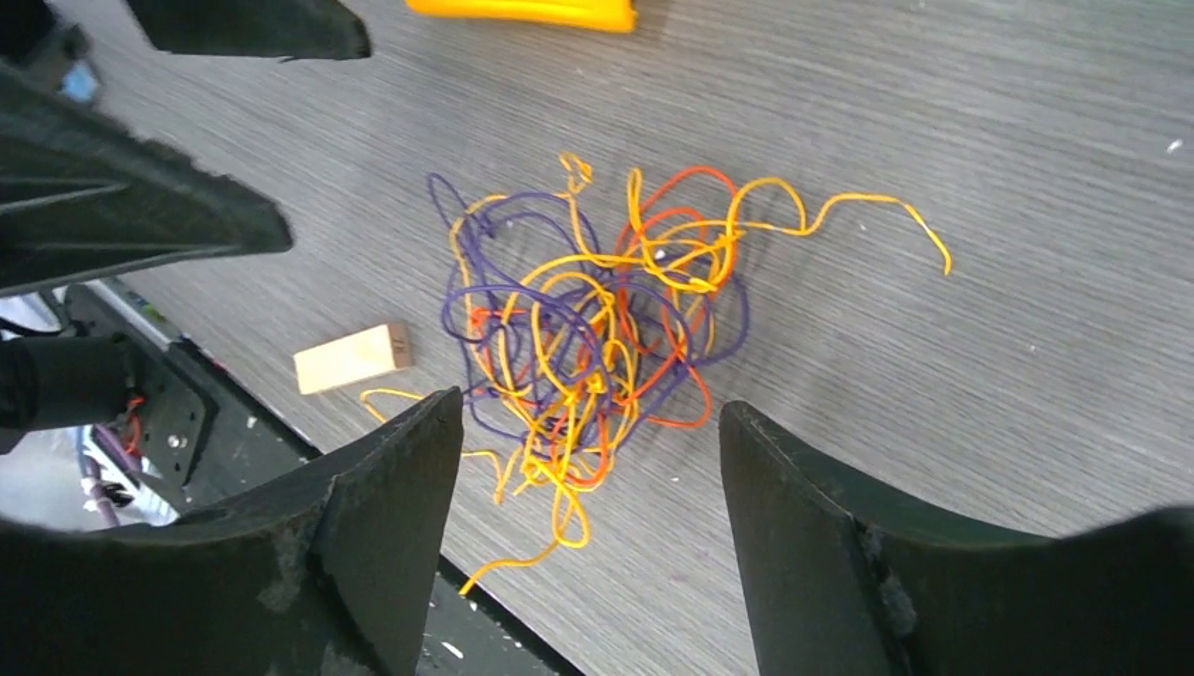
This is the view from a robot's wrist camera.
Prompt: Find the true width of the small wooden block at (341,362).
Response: The width of the small wooden block at (341,362) is 2.6 centimeters.

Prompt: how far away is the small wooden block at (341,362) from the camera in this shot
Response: The small wooden block at (341,362) sits 33.5 centimeters from the camera.

